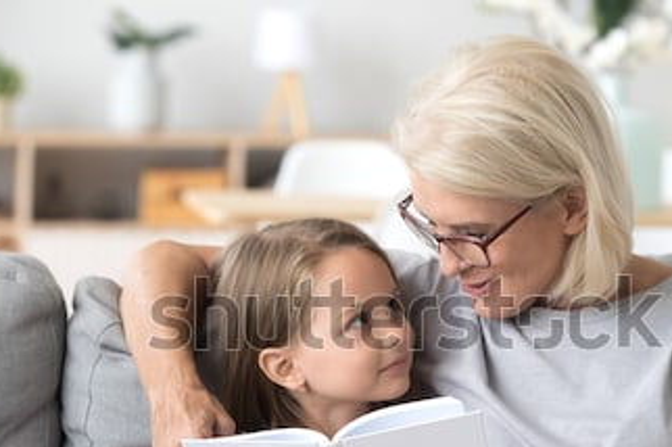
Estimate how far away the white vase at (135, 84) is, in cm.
568.8
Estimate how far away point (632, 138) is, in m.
3.643
